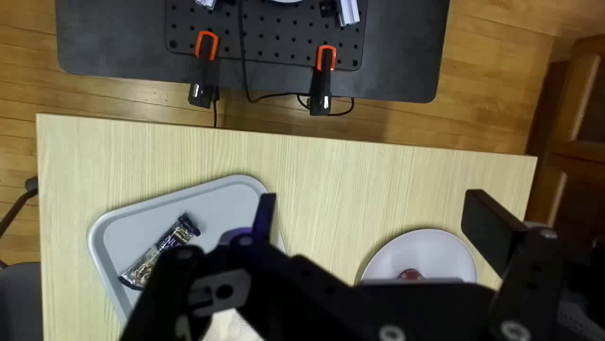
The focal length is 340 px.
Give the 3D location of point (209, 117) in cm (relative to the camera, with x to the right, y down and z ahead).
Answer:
(-37.2, -18.9, 133.6)

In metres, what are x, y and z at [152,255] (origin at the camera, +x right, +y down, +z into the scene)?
(-0.257, 0.149, 0.579)

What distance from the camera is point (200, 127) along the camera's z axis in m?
0.574

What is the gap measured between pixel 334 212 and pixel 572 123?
121.8 centimetres

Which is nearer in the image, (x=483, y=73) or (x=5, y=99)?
(x=5, y=99)

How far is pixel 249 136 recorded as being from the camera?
1.932 ft

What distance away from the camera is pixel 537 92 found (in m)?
1.521

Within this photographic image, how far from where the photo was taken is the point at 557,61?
150.6cm

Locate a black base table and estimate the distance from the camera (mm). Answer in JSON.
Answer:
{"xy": [387, 80], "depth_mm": 598}

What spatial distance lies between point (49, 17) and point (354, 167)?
4.016 ft

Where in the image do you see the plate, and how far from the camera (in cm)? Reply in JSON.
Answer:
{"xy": [430, 246], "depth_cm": 69.7}

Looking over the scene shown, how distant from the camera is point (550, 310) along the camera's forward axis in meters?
0.075

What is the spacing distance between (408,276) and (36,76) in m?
1.371

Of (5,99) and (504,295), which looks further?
(5,99)

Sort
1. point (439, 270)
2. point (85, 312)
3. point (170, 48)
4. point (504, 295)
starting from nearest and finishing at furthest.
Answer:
point (504, 295), point (170, 48), point (85, 312), point (439, 270)

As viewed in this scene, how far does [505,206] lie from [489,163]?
0.103 metres

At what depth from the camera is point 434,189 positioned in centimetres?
67.5

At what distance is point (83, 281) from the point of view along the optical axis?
22.99 inches

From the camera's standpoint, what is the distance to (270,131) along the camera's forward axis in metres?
1.348

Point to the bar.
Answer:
[165,246]
